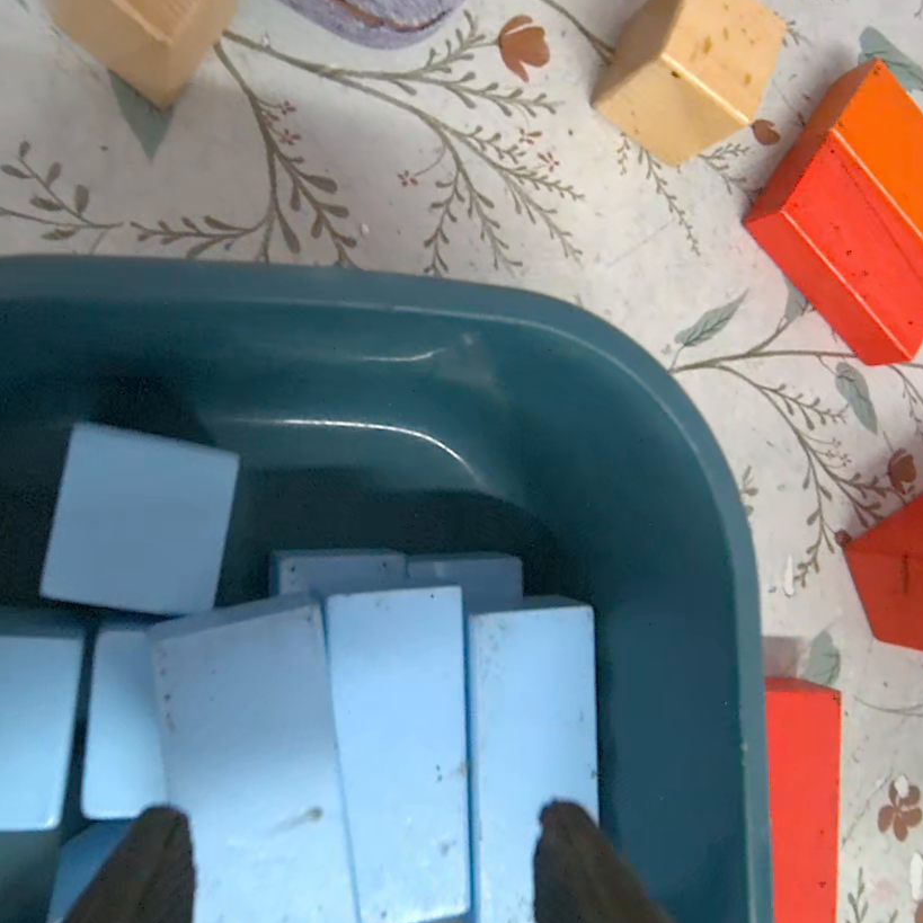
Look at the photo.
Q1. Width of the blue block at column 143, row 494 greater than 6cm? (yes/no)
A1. No

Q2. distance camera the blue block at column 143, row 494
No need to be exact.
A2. 0.14m

